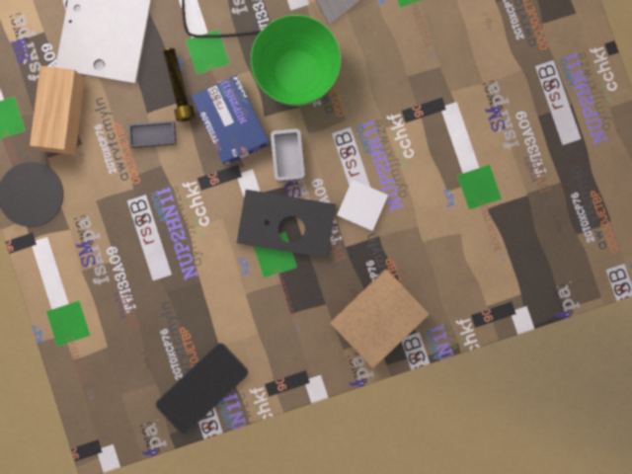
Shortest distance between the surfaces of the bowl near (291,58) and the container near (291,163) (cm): 4
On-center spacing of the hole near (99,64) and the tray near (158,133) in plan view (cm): 14
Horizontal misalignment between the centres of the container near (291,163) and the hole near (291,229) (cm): 11
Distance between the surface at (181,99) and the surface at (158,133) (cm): 7
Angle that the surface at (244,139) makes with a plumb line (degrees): 90
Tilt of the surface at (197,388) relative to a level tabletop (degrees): 0
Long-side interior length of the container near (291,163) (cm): 7
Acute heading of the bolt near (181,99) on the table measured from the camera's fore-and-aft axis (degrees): 13
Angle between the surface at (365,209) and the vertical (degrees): 90
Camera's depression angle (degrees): 88
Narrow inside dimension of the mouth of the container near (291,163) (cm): 4
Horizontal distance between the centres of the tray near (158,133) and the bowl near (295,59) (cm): 25
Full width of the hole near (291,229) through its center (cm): 4
